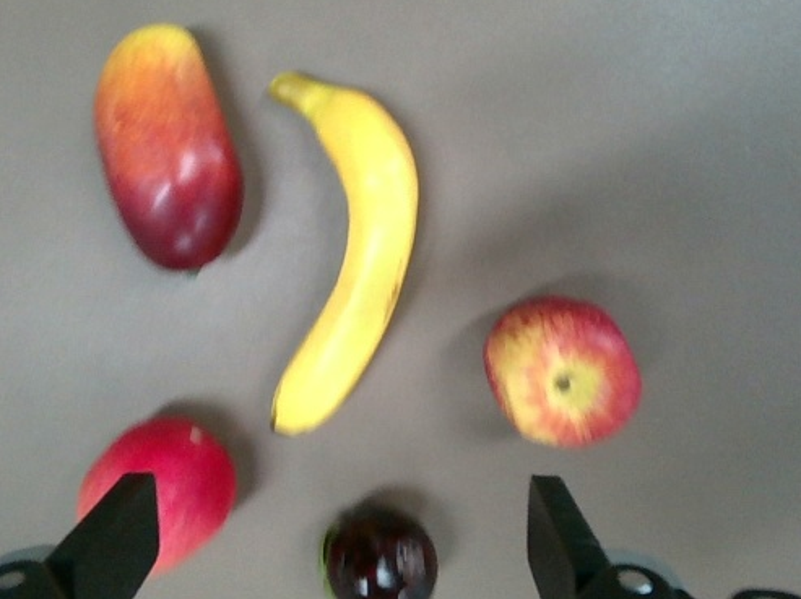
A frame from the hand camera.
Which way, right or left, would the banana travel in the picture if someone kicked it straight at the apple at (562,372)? Right
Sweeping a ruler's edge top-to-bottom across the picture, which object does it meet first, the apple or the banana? The banana
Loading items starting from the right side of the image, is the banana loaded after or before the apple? After
